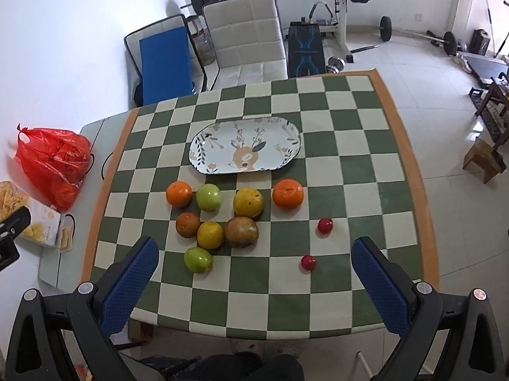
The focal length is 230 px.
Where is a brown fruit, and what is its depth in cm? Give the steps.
Pixel: (242, 231)
Edges: (224, 233), (258, 230)
Size in the image = √((258 - 224)² + (233 - 230)²) = 34 px
Physical size ≈ 6.5 cm
Depth = focal length · physical size / size in the image = 230 · 6.5 / 34 = 44.0 cm
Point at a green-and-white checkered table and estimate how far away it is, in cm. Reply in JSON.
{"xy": [362, 157], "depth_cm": 50.5}
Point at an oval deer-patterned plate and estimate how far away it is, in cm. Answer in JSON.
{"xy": [245, 150], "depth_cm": 56.7}
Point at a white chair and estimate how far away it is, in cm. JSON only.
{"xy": [249, 37], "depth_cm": 112.6}
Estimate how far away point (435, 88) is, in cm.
146.8
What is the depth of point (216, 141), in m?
0.598
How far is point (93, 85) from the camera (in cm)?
87.5
